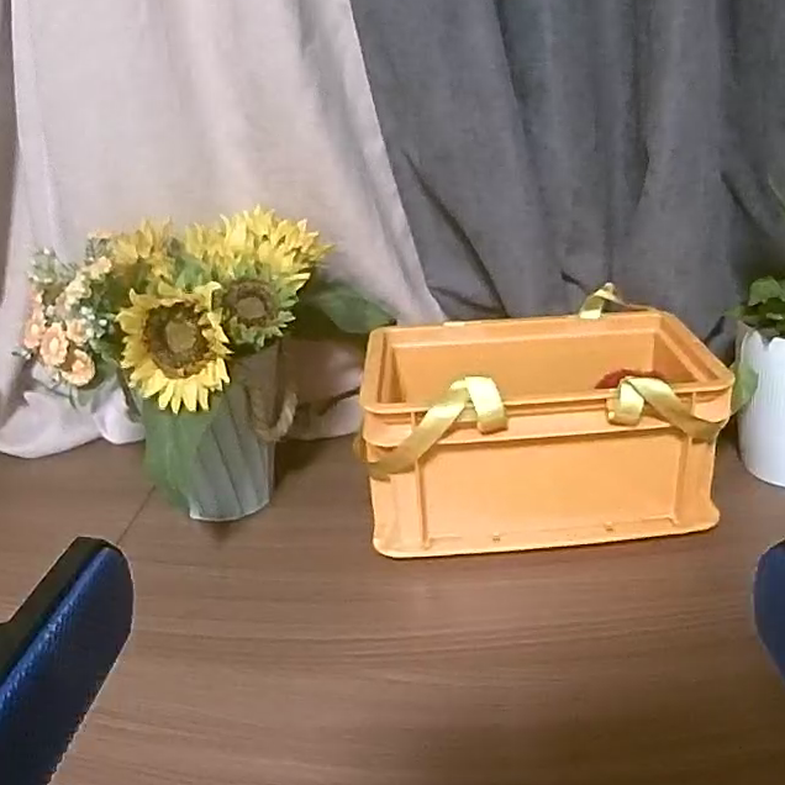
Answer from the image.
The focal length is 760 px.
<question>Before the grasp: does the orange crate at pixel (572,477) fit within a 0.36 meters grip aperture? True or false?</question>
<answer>true</answer>
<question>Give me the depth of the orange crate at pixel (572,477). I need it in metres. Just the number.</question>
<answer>0.582</answer>
